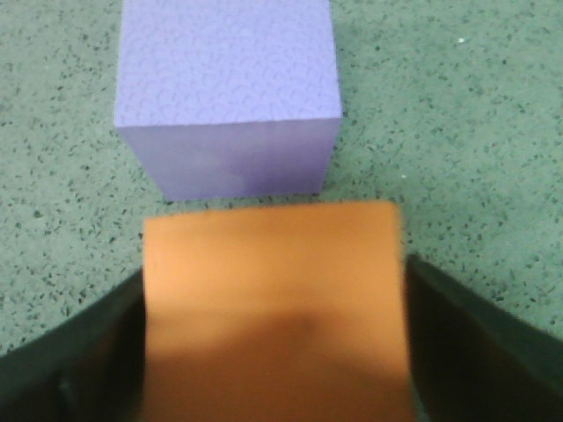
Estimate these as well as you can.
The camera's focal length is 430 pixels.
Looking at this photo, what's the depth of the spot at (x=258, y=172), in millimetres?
147
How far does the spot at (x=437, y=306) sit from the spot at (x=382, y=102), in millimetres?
111
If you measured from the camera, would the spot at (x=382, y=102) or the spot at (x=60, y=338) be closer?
spot at (x=60, y=338)
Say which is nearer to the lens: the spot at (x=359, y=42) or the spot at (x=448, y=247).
spot at (x=448, y=247)
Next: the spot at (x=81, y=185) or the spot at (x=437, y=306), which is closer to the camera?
spot at (x=437, y=306)
